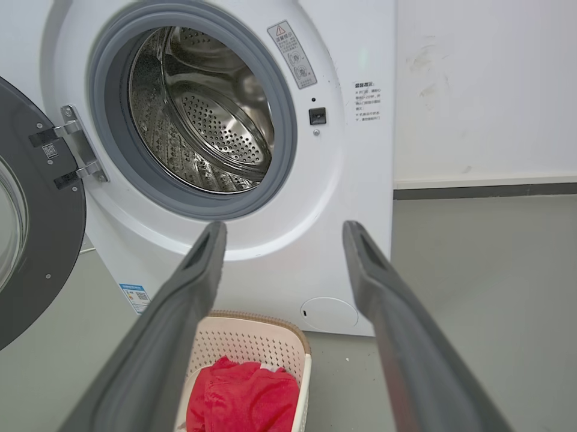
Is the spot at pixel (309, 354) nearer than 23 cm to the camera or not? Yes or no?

No

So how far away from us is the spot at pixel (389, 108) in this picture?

Approx. 36.5 cm

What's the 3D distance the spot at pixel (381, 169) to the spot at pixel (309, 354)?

Approx. 30.4 cm

